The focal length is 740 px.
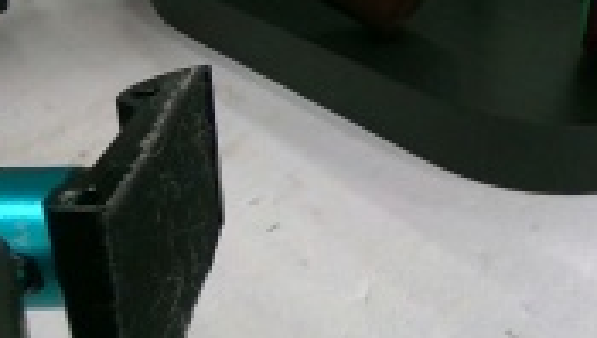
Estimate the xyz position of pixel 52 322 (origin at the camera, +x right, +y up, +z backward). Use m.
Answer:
(-0.072, -0.046, -0.230)

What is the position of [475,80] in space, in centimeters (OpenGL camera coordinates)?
(7.3, 3.6, -29.6)

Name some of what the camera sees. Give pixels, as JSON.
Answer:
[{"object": "black oval tray", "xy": [472, 100]}]

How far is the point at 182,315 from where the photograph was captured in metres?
0.097

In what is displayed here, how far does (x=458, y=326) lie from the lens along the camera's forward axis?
21.0 cm

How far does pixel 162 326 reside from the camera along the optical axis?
9.1 cm

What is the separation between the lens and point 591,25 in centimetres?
27.9

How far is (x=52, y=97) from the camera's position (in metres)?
0.319

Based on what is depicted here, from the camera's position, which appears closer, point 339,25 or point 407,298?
point 407,298

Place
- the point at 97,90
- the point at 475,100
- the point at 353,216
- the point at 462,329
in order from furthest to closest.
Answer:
the point at 97,90 → the point at 475,100 → the point at 353,216 → the point at 462,329

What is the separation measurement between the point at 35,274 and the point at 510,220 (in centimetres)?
18.2

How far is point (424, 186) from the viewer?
0.835 ft

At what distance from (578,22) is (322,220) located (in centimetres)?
16.0

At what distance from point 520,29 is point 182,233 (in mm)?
260

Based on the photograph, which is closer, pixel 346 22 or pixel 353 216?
pixel 353 216

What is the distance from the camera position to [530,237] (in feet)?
0.759

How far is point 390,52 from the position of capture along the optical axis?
1.039ft

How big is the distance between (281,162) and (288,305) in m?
0.065
